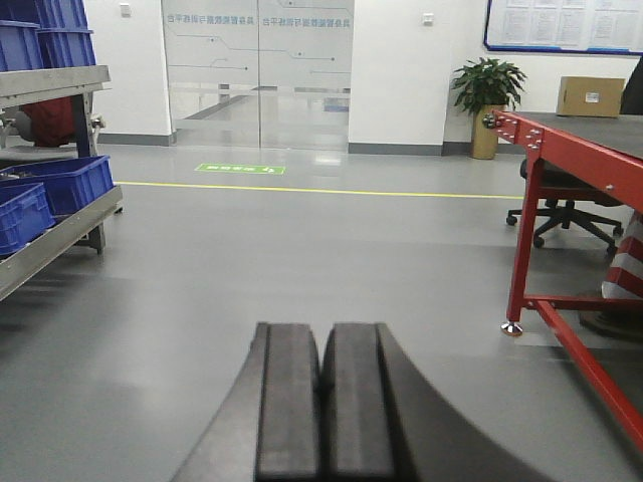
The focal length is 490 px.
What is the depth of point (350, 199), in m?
3.48
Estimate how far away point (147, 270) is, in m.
2.30
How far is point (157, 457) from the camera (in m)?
1.27
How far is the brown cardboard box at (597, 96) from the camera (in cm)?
185.6
